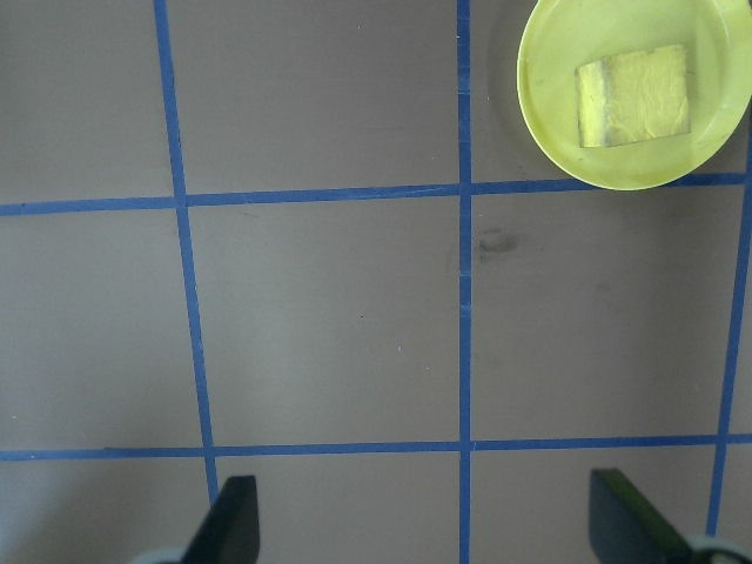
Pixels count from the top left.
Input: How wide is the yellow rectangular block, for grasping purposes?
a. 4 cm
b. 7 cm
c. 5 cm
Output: b
